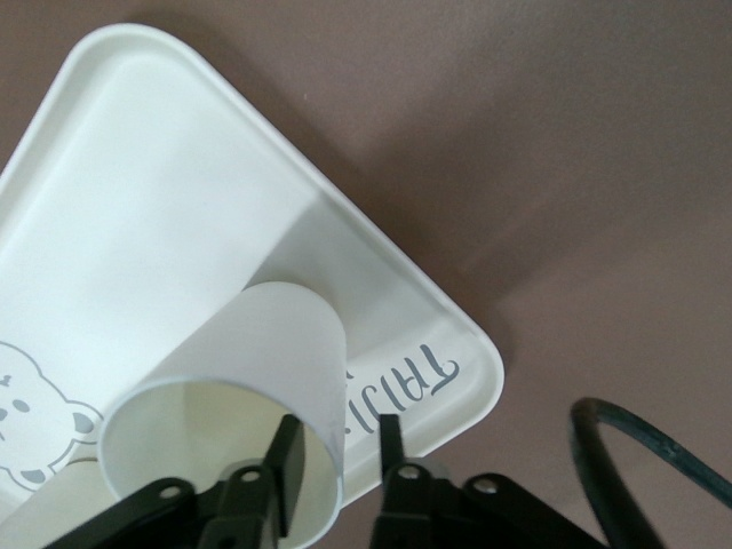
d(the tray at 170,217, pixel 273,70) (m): 0.07
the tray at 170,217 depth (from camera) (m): 0.19
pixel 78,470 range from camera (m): 0.25
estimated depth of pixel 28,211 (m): 0.19
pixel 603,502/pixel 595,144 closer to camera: pixel 603,502
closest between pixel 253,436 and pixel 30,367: pixel 253,436
